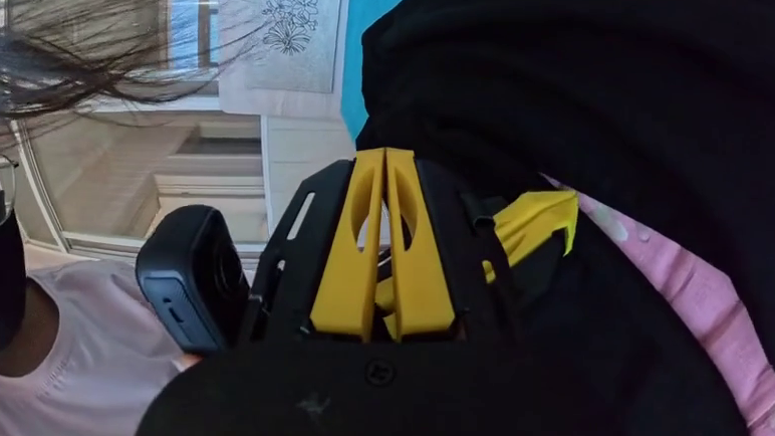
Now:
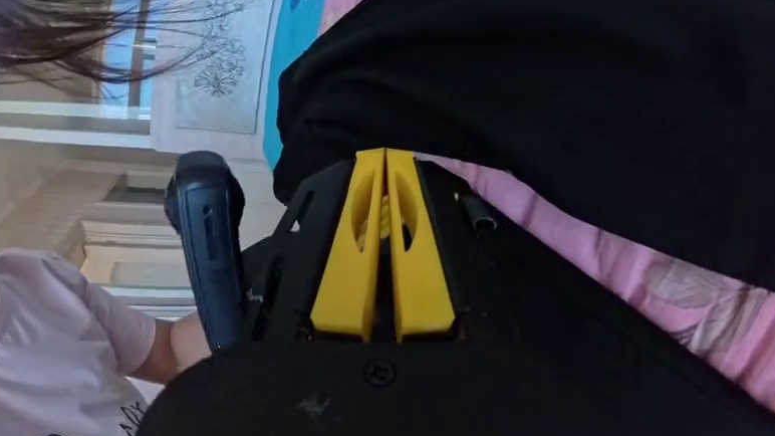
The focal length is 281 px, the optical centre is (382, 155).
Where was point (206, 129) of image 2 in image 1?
[278, 88]
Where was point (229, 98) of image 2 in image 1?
[302, 56]
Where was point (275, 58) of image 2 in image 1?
[353, 11]
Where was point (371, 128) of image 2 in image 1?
[531, 144]
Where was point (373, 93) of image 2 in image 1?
[537, 94]
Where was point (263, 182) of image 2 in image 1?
[342, 145]
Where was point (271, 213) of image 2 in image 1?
hidden
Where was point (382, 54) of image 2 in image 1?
[556, 37]
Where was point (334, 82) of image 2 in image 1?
[458, 58]
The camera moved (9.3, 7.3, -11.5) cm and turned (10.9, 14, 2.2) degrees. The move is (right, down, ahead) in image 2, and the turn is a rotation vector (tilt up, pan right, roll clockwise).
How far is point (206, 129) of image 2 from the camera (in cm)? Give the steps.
In image 1: (278, 88)
Lens distortion: too large to triangulate
Estimated depth: about 124.7 cm
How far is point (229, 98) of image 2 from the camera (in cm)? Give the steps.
In image 1: (302, 56)
Lens distortion: too large to triangulate
Estimated depth: about 125.9 cm
